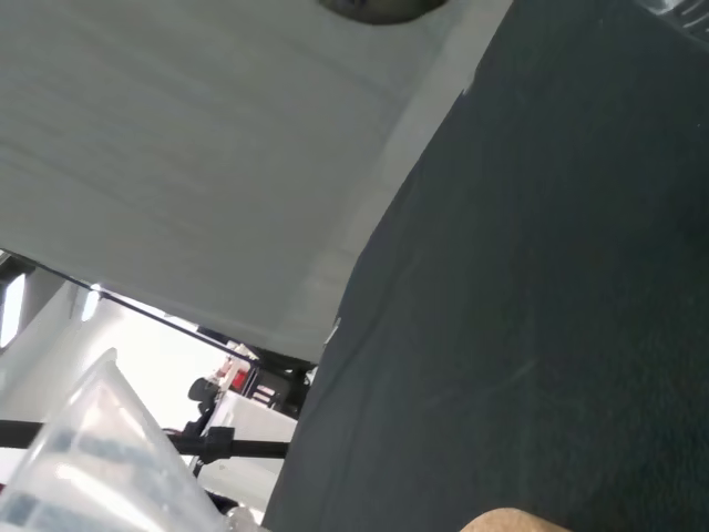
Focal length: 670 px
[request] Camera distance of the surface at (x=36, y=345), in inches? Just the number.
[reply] 202.3
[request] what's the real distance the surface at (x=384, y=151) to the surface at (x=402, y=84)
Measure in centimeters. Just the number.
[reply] 10.7
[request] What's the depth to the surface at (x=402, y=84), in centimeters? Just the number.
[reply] 96.6
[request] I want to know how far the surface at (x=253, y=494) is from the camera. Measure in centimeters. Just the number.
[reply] 239.3
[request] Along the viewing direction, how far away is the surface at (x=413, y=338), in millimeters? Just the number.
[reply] 456
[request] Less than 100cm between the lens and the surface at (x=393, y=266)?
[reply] Yes.
